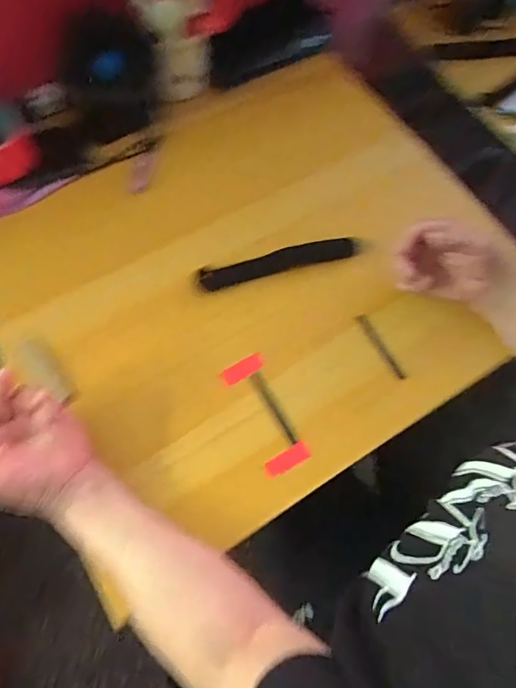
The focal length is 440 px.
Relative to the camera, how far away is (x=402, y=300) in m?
0.526

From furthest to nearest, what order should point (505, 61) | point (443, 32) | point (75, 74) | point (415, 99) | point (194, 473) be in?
point (415, 99) > point (443, 32) > point (505, 61) > point (75, 74) > point (194, 473)

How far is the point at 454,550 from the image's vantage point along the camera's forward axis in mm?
311

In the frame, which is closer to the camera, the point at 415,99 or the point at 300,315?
the point at 300,315

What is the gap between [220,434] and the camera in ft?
1.521

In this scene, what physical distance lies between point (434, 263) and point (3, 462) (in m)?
0.442

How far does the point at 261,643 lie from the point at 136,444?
0.660 ft

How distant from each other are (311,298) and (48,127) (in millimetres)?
417

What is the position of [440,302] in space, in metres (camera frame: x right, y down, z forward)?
(0.212, -0.049, 0.526)

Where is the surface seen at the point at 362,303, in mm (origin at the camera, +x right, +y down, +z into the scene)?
(121, -48, 524)

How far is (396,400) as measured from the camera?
0.485m

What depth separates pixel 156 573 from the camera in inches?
14.99

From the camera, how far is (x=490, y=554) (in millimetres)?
295

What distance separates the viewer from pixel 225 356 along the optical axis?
49.0cm

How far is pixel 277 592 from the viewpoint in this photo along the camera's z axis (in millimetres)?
620

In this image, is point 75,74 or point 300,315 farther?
point 75,74

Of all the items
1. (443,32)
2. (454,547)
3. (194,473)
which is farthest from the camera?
(443,32)

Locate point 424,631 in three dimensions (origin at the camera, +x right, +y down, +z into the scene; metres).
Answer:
(0.100, 0.173, 0.280)

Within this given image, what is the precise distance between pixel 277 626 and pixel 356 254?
15.23 inches

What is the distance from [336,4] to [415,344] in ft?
2.046

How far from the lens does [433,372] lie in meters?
0.501

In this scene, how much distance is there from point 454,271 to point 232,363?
25.9 cm

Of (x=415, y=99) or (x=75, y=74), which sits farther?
(x=415, y=99)
